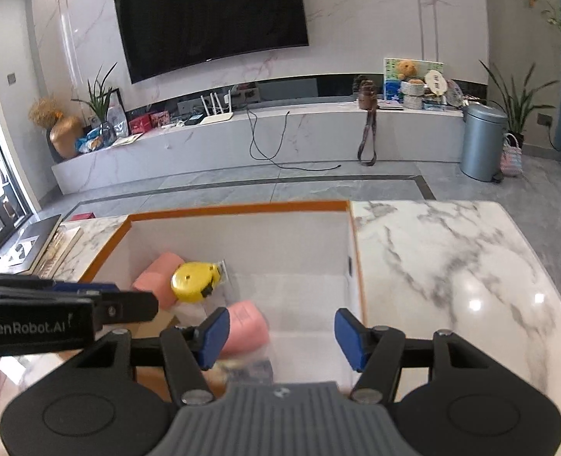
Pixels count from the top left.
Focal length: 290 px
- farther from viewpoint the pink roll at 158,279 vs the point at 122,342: pink roll at 158,279
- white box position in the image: 249,238
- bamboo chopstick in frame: No.
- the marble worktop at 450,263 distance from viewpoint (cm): 36.4
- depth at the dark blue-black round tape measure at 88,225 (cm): Not in frame.
